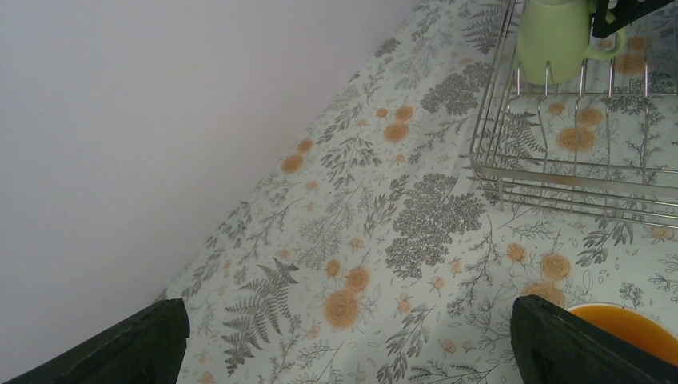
From the surface at column 93, row 352, how far is the surface at column 548, row 198? Answer in a sentence.
It comes to 41.9 centimetres.
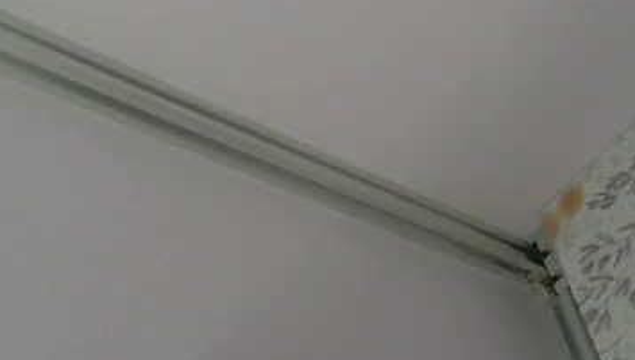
From the surface at column 364, row 253, how far is the surface at column 68, row 289? Answer in a sentence.
It comes to 25.2 centimetres.
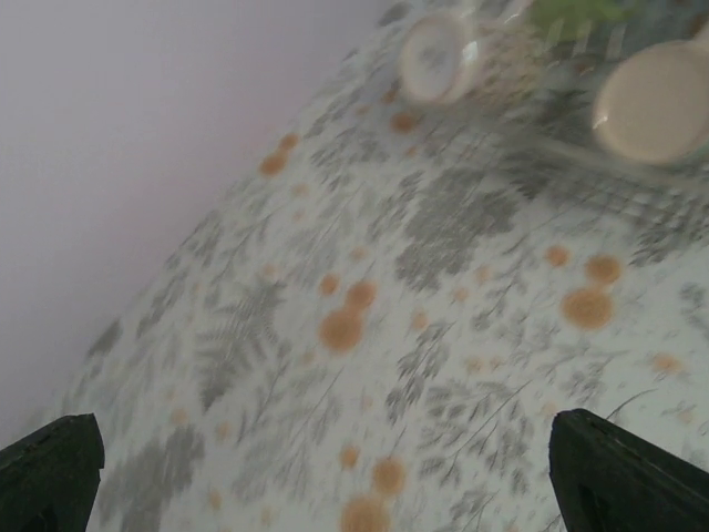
From the surface at column 658, row 184, how far is the surface at column 271, row 406? Answer in a sentence.
It comes to 41.6 centimetres.
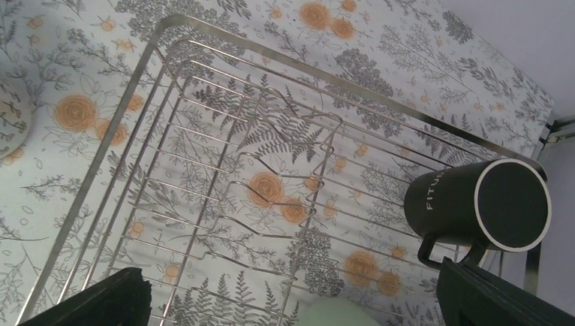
From the surface at column 186, row 288, how far is the surface at column 296, row 173? Answer in a sentence.
It comes to 17.2 centimetres.
